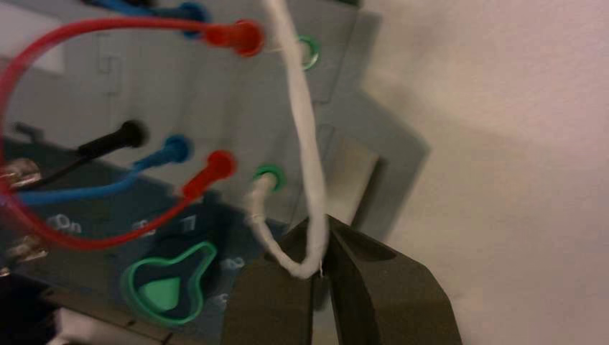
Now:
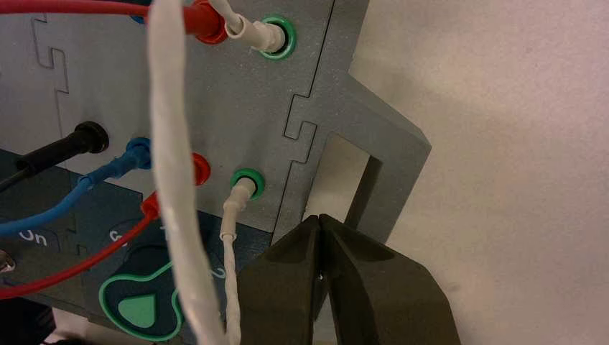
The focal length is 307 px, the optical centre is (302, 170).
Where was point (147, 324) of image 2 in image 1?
[170, 306]
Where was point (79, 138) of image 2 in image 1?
[125, 133]
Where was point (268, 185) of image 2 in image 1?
[287, 180]
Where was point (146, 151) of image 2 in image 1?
[182, 146]
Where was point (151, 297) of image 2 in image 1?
[177, 280]
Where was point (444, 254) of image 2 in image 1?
[446, 262]
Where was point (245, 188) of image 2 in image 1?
[269, 181]
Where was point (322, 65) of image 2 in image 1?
[340, 76]
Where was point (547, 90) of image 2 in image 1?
[542, 109]
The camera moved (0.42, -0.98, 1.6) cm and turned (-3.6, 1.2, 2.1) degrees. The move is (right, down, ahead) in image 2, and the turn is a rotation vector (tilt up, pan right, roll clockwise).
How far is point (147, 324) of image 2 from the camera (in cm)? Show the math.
Match in image 1: (170, 306)
Lens distortion: small
Without the rotation = (170, 306) rotated by (3.6, -1.2, -2.1) degrees = (171, 289)
Parallax in y = 289 - 324 = -35 px
Pixels from centre = 289 - 170 = 119 px
Depth = (focal length * move down - pixels from centre * move ahead) / parallax = (307 * (-0.98) - 119 * 1.6) / (-35) = (-300.86 - 190.4) / (-35) = -491.26 / (-35) = 14.0 cm
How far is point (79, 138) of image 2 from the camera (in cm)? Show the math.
Match in image 1: (125, 133)
Lens distortion: small
Without the rotation = (125, 133) rotated by (3.6, -1.2, -2.1) degrees = (113, 119)
Parallax in x = 113 - 79 = 34 px
Pixels from centre = 113 - 302 = -189 px
Depth = (focal length * move right - pixels from centre * move ahead) / parallax = (307 * 0.42 - (-189) * 1.6) / 34 = (128.94 - (-302.4)) / 34 = 431.34 / 34 = 12.7 cm
